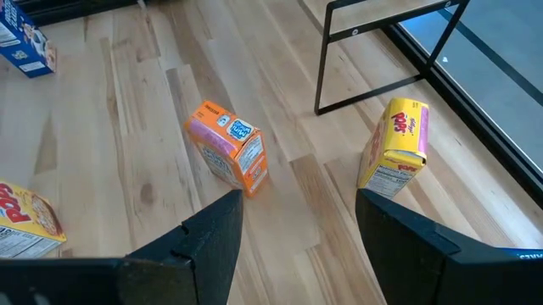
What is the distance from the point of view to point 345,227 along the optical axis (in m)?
0.349

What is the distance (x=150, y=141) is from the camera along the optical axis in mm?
417

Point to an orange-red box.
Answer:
(227, 148)

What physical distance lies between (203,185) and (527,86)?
6.481 feet

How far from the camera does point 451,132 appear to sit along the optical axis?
0.413 m

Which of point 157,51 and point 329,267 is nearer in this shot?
point 329,267

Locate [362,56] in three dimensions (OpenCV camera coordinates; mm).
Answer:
(155, -175, 496)

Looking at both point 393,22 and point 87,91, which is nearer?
point 393,22

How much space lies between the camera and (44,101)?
460 millimetres

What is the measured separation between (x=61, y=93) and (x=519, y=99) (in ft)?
6.629

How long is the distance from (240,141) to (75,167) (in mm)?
291

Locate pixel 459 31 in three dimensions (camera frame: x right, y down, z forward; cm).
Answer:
(120.6, -80.3, 180.3)

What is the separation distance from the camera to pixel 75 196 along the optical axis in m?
0.376

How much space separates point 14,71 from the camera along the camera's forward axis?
494 millimetres

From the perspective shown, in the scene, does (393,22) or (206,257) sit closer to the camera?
(206,257)

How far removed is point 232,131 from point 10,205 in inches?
10.07

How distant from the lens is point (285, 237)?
1.132 ft

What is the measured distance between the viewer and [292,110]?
44.0 cm
